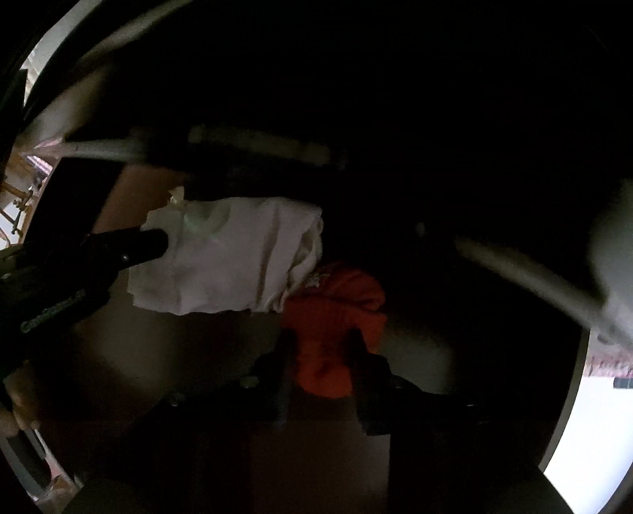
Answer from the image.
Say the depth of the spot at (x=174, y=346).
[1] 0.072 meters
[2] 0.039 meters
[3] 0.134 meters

3

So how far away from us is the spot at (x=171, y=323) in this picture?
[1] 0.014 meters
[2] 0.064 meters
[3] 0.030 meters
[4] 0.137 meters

4

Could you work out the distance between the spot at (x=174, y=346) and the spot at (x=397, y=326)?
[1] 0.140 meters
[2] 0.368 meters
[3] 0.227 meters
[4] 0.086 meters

1

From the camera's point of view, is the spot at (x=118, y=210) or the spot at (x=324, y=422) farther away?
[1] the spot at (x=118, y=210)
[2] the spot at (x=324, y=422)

1

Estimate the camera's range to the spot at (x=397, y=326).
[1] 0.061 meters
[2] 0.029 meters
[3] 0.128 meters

3

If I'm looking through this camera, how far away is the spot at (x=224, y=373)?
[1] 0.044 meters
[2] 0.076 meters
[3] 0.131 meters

3

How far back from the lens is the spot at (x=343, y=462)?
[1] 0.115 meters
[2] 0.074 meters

1

